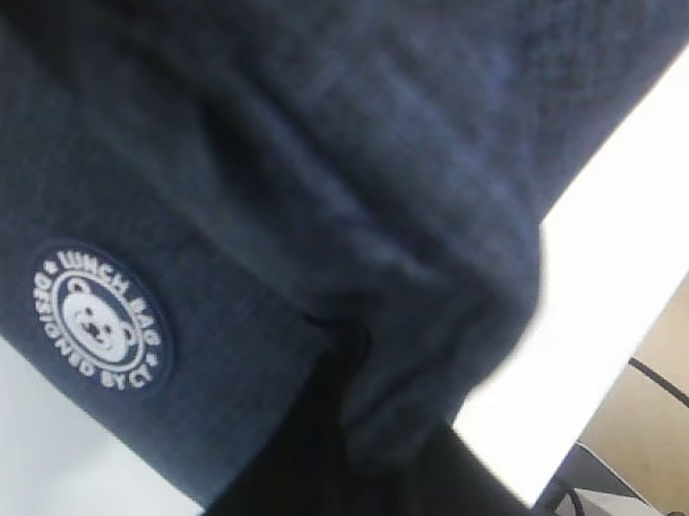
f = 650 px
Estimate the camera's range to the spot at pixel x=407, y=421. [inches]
roughly 3.6 inches
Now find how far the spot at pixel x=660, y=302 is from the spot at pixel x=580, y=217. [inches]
roughly 1.7 inches
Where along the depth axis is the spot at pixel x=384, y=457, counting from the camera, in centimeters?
roughly 8.6 centimeters
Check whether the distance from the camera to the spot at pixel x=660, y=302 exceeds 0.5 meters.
nope
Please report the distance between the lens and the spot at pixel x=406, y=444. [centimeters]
roughly 8.8 centimeters
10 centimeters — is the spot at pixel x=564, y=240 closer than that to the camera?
nope
